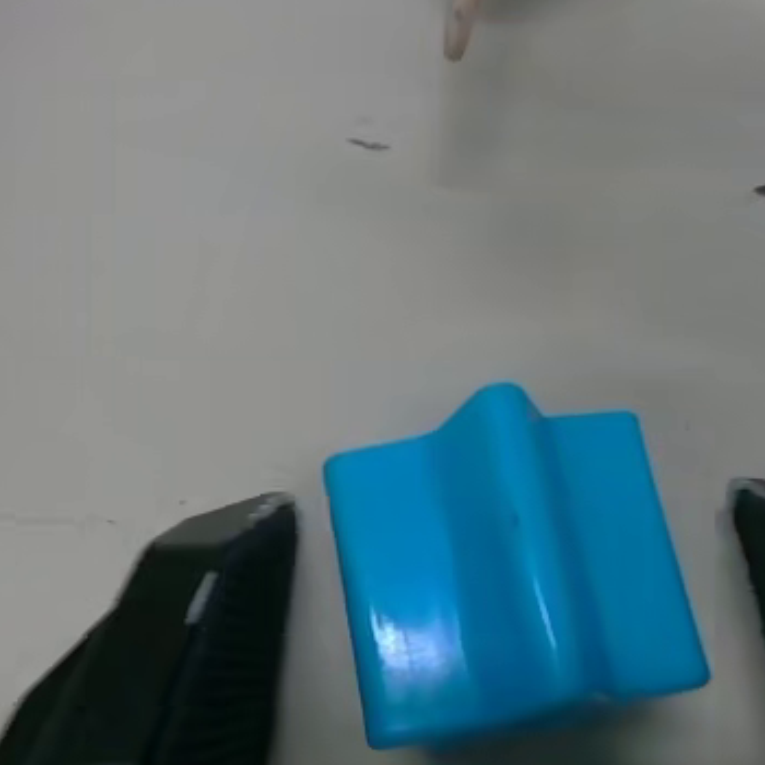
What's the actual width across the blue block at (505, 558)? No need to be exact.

3 centimetres

